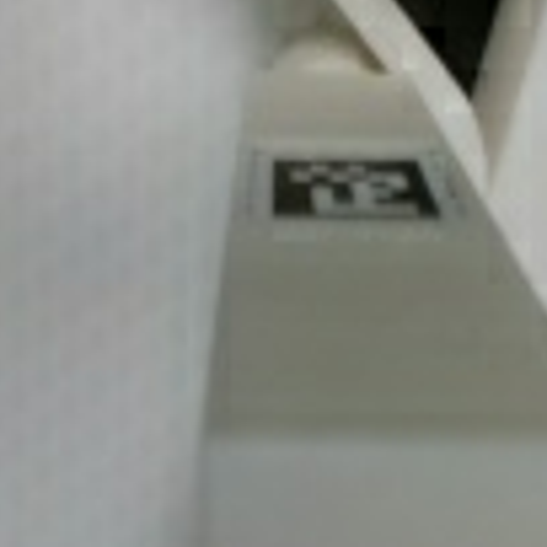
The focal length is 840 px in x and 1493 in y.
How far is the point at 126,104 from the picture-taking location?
184 mm

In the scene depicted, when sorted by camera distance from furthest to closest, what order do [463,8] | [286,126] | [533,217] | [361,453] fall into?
[463,8]
[533,217]
[286,126]
[361,453]

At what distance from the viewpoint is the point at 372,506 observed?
2.40 inches

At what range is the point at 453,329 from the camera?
0.074 m

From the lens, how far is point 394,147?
12.2 cm

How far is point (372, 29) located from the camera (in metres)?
0.157

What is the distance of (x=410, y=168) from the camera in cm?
11.3

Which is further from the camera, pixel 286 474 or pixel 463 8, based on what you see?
pixel 463 8

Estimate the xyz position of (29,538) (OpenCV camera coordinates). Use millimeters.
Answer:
(-56, 34, 199)

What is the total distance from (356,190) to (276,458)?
4.9cm

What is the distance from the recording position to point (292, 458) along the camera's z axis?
60 mm

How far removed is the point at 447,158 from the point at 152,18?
3.33 inches

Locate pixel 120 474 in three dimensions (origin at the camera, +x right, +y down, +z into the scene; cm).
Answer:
(-3.5, 2.6, 19.6)

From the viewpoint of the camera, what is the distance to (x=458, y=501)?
0.061 metres

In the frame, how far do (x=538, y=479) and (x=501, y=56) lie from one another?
0.119m

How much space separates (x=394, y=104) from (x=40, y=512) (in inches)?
4.06

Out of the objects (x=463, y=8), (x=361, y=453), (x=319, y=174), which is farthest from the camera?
(x=463, y=8)

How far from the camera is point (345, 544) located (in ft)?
0.202

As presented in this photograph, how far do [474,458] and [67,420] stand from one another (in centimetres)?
14.8

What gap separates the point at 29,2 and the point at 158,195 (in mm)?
35

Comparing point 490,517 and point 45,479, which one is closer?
point 490,517

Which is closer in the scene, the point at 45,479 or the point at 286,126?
the point at 286,126

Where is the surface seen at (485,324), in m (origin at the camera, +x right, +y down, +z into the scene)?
(0.019, 0.003, 0.075)
